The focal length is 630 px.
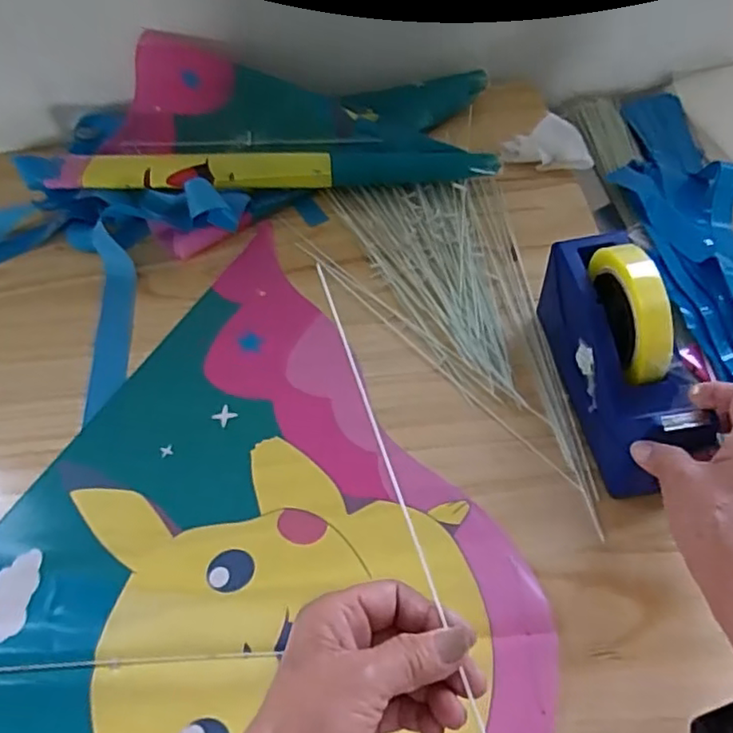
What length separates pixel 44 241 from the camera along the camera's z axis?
0.74 m

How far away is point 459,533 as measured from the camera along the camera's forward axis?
49.5 centimetres

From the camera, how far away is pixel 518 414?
547mm

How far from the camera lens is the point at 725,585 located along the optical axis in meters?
0.33

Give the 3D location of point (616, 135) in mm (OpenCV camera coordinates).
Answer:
(326, -302, 819)

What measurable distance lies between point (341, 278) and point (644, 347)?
313mm

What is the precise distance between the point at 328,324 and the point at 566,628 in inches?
13.64

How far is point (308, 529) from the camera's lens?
20.17 inches

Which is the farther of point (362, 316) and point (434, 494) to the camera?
point (362, 316)

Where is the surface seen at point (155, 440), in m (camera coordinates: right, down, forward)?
(-0.193, 0.068, 0.573)

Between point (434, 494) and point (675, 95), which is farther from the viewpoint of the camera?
point (675, 95)

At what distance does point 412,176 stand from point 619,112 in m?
0.33

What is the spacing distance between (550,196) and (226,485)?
47.2 centimetres

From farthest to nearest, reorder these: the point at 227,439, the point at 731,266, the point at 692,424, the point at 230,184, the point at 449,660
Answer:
the point at 230,184, the point at 731,266, the point at 227,439, the point at 692,424, the point at 449,660

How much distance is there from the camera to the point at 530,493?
50.6 cm

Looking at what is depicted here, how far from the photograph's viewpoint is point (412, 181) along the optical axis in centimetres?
74.0

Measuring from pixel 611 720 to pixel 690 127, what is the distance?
72.3 cm

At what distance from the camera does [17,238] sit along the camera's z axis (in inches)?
29.37

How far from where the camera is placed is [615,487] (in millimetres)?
494

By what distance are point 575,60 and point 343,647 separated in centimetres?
89.3

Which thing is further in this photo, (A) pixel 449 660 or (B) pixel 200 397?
(B) pixel 200 397

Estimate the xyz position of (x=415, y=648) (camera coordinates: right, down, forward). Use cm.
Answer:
(2.4, 13.5, 30.0)

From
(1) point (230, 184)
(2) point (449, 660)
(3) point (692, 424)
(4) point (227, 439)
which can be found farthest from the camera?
(1) point (230, 184)
